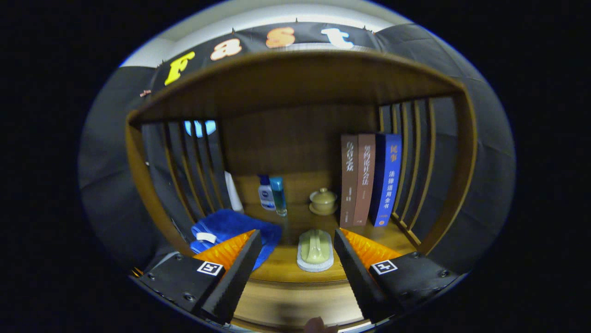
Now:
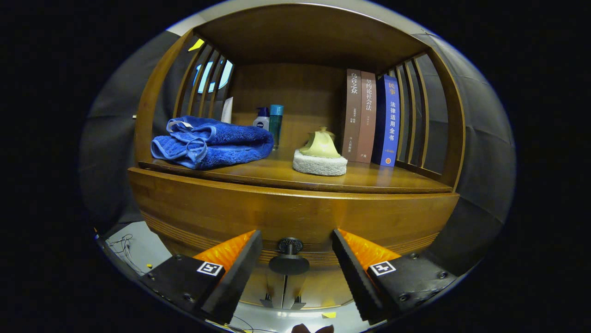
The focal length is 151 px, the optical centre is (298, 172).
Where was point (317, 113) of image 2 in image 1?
[317, 168]
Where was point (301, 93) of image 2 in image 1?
[297, 148]
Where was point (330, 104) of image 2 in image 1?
[329, 155]
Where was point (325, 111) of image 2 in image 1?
[324, 164]
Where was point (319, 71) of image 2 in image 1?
[310, 116]
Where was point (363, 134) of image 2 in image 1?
[359, 206]
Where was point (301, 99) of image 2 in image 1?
[298, 155]
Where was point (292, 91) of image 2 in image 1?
[286, 148]
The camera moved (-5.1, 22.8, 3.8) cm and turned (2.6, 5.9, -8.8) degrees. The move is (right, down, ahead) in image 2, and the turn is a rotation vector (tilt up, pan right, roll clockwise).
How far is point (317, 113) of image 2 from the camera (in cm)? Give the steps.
Same point in image 1: (317, 168)
Lens distortion: too large to triangulate
Depth by eye ≈ 45.1 cm
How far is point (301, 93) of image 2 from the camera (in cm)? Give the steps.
Same point in image 1: (297, 148)
Lens distortion: too large to triangulate
Depth by eye ≈ 43.2 cm
